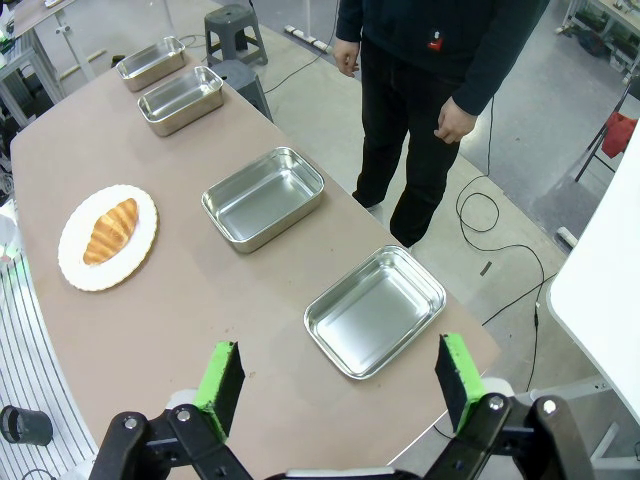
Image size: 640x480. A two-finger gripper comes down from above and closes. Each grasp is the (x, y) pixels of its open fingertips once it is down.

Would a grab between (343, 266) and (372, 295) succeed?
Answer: Yes

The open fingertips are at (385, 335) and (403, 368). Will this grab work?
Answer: Yes

